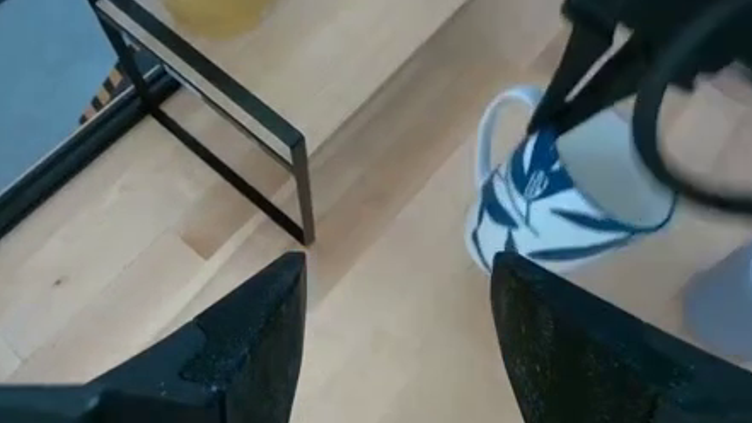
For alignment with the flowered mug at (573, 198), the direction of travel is right.
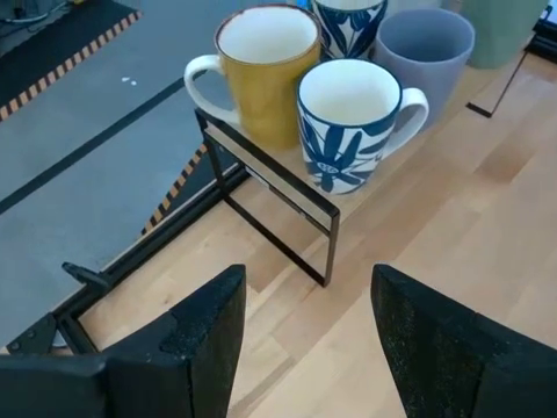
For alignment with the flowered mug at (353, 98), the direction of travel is right.
